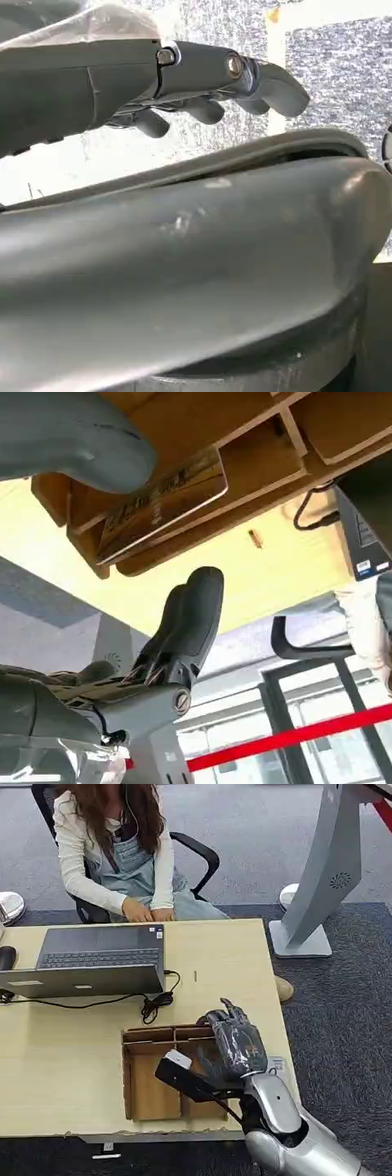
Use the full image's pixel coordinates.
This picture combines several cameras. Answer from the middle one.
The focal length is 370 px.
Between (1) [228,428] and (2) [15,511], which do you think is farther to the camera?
(2) [15,511]

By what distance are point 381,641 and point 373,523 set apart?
0.647 metres

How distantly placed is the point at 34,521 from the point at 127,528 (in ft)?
0.696

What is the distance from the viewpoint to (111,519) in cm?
15.8

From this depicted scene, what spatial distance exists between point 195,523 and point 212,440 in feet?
0.115

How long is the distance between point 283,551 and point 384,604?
481 mm

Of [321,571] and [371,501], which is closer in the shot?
[371,501]

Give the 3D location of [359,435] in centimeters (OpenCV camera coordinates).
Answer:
(6.1, -5.8, 14.7)

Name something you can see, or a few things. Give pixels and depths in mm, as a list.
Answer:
- printed card [165, 504]: 138 mm

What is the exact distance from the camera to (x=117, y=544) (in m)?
0.137

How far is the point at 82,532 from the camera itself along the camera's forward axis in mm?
170

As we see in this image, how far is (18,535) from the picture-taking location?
324mm

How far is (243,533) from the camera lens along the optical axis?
40.7 cm

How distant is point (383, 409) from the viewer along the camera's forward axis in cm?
14.7

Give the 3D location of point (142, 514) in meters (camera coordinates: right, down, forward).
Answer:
(-0.022, -0.029, 0.144)

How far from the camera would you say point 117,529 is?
0.147 metres

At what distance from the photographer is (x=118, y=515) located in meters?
0.156

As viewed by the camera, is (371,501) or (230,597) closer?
(371,501)
